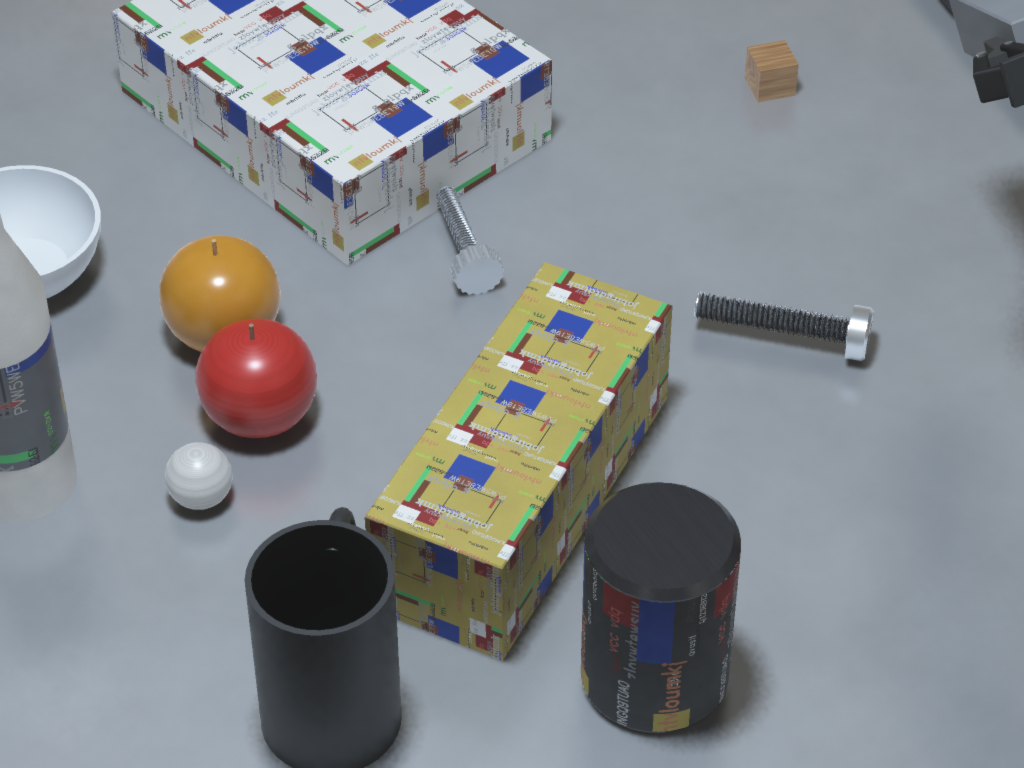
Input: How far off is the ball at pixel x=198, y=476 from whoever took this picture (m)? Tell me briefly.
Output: From where the picture was taken, the ball at pixel x=198, y=476 is about 1.38m away.
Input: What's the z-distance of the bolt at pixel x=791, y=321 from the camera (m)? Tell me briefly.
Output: Measured from the camera, the bolt at pixel x=791, y=321 is 1.48m away.
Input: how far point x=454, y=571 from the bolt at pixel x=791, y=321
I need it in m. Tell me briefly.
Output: Taking depth into account, point x=454, y=571 and the bolt at pixel x=791, y=321 are 0.28m apart.
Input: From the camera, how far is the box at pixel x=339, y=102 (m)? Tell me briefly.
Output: Along the camera's viewing axis, the box at pixel x=339, y=102 is 1.54m out.
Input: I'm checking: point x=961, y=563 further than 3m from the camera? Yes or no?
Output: No
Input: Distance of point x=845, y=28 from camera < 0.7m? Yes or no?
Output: No
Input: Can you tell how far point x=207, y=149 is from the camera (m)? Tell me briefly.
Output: The distance from the camera to point x=207, y=149 is 1.60m.
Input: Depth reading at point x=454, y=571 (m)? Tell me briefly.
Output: Relative to the camera, point x=454, y=571 sits at a depth of 1.30m.
